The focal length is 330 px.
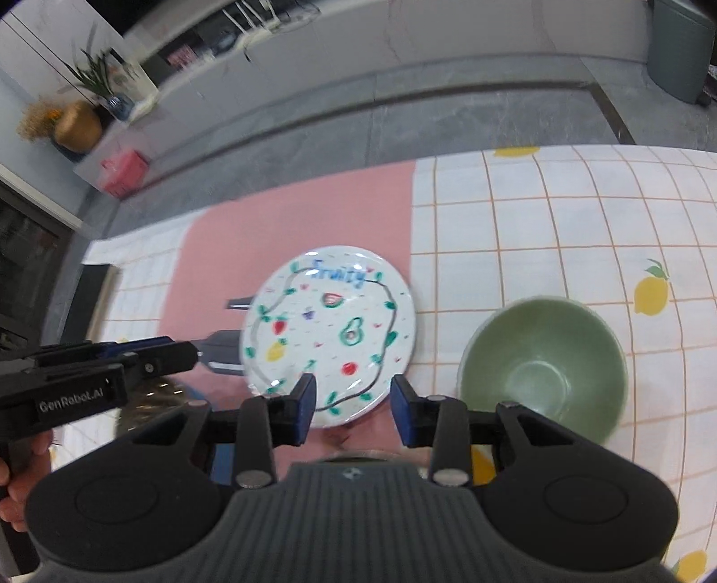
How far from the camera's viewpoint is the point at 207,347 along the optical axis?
0.315 meters

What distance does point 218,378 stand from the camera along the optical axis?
29.6 cm

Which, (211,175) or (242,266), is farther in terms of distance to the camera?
(211,175)

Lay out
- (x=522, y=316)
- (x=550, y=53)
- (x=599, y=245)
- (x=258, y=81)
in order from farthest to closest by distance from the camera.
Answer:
(x=258, y=81) > (x=550, y=53) > (x=599, y=245) > (x=522, y=316)

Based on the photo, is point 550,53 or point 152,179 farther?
point 152,179

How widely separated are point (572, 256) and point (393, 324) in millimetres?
150

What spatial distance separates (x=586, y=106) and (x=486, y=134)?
1.197ft

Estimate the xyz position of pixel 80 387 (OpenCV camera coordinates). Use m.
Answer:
(-0.132, 0.041, 0.119)

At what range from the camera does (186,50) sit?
45.63 inches

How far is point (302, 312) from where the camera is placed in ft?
0.916

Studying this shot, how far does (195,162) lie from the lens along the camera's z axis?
4.372 ft

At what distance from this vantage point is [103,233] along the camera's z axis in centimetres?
154.5

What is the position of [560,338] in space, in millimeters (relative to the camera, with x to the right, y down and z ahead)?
(117, 20, 163)

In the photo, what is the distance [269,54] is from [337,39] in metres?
0.272

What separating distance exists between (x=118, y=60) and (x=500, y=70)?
185.9 cm

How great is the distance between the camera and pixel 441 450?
6.6cm

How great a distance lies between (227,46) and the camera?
40.42 inches
